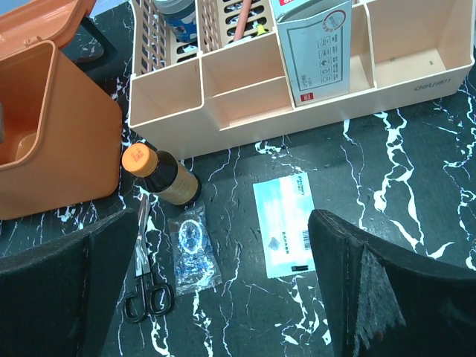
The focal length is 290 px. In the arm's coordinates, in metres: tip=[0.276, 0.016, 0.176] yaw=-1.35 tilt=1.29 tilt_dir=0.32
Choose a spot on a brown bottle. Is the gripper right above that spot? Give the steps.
Brown bottle: pixel (164, 176)
Spot straight below the gripper: (281, 255)
Offset right in the picture ~ -0.097 m
Offset up in the picture ~ 0.072 m
Picture right, in the arm's axes = (cos(yaw), sin(yaw)) = (cos(-1.35), sin(-1.35)) = (0.219, -0.976)
Picture up, in the arm's axes = (-sin(yaw), cos(yaw)) = (0.976, 0.219)
Move = offset right * picture right + offset up * picture up = -0.097 * (0.219, -0.976) + 0.072 * (0.976, 0.219) = (0.049, 0.110) m
New position = tip + move = (0.276, 0.016) + (0.049, 0.110) = (0.325, 0.126) m
Length of the move = sqrt(0.049**2 + 0.110**2) = 0.120 m
Lined up (within 0.02 m)? 0.120 >= 0.02, so no
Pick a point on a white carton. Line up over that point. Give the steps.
White carton: pixel (313, 26)
Spot straight below the gripper: (281, 255)
Offset right in the picture ~ 0.058 m
Offset up in the picture ~ 0.146 m
Picture right, in the arm's axes = (cos(yaw), sin(yaw)) = (cos(-1.35), sin(-1.35)) = (0.219, -0.976)
Picture up, in the arm's axes = (-sin(yaw), cos(yaw)) = (0.976, 0.219)
Move = offset right * picture right + offset up * picture up = 0.058 * (0.219, -0.976) + 0.146 * (0.976, 0.219) = (0.155, -0.025) m
New position = tip + move = (0.276, 0.016) + (0.155, -0.025) = (0.431, -0.009) m
Length of the move = sqrt(0.155**2 + (-0.025)**2) = 0.157 m
Lined up to begin with (within 0.02 m)? 0.157 >= 0.02, so no
